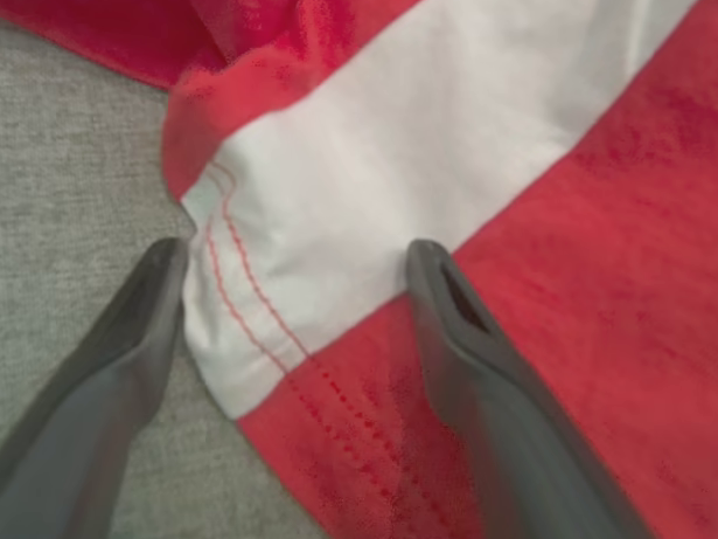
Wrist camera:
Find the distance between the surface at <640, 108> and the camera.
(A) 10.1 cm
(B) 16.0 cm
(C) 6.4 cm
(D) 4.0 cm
A
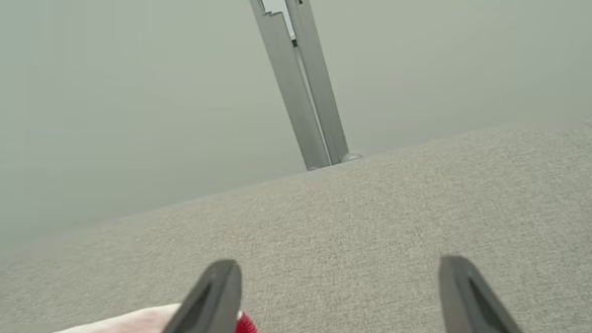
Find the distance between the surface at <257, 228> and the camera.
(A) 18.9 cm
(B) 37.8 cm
B
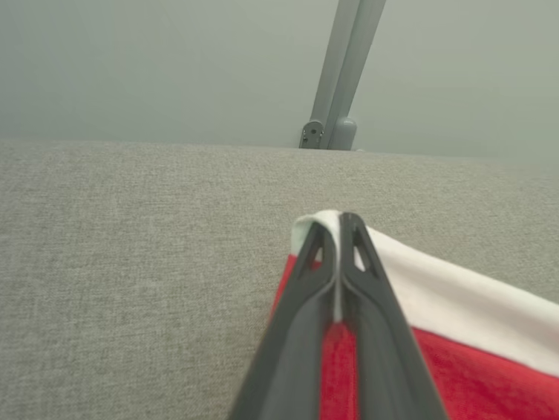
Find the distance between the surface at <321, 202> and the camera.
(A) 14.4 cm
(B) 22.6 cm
B
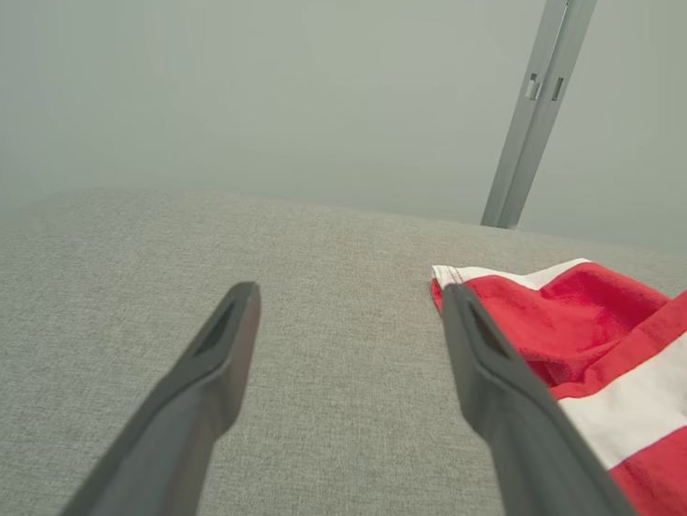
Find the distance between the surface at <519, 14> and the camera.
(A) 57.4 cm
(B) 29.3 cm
A
